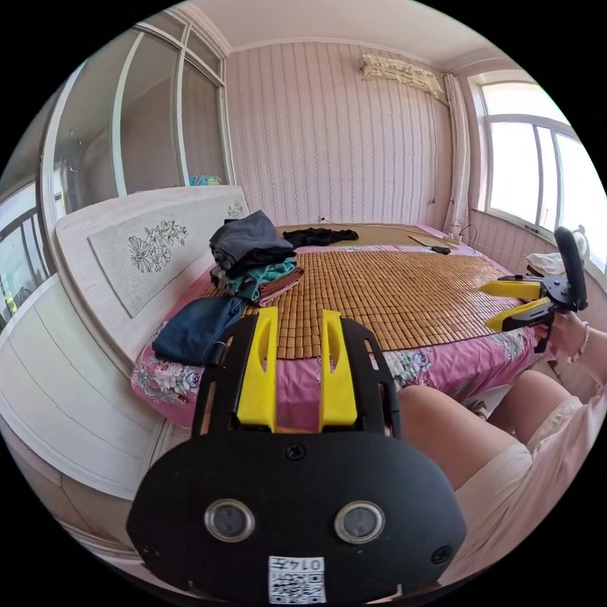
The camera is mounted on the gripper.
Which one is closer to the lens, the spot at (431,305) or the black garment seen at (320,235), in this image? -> The spot at (431,305).
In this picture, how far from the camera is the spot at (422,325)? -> 59.7 centimetres.
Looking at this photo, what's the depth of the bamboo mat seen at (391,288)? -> 83.6 centimetres.
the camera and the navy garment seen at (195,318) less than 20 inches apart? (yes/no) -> No.
